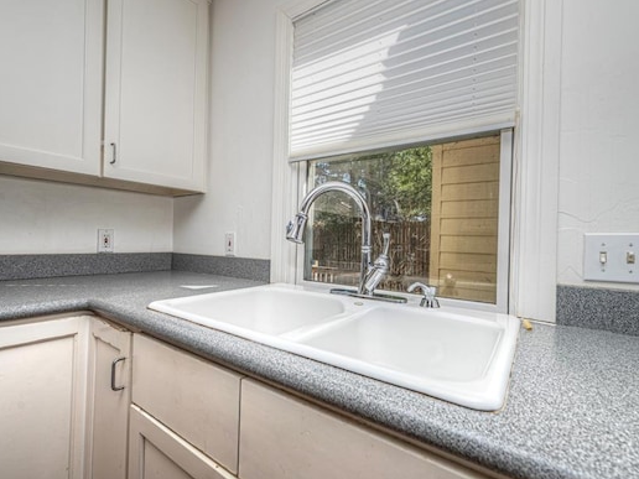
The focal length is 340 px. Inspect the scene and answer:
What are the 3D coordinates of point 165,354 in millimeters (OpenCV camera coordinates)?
(-358, 267, 783)

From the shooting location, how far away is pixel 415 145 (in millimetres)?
1123

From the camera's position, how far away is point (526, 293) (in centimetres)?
90

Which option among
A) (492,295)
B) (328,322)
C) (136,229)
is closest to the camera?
(328,322)

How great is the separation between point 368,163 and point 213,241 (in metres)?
0.85

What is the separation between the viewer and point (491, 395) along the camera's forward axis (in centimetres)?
44

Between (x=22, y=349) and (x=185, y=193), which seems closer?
(x=22, y=349)

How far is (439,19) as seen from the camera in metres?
1.07

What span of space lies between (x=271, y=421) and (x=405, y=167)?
3.01 ft

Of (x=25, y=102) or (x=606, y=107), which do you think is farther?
(x=25, y=102)

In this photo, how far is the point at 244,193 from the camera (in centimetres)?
155

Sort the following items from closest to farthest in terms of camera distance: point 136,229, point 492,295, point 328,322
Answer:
point 328,322 < point 492,295 < point 136,229

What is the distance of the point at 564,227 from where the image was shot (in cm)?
86

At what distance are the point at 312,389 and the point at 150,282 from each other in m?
1.07

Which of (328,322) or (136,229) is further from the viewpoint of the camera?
(136,229)

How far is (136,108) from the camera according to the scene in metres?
1.41

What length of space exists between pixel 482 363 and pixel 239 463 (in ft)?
1.80

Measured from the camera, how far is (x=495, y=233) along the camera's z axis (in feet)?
3.33

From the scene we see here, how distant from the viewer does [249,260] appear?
1.51m

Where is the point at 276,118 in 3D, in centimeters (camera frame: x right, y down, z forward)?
(-18, -51, 143)

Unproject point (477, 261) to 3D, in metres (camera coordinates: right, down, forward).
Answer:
(0.48, 0.07, 1.04)

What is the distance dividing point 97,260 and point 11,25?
919 mm

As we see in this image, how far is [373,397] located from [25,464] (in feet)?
3.48
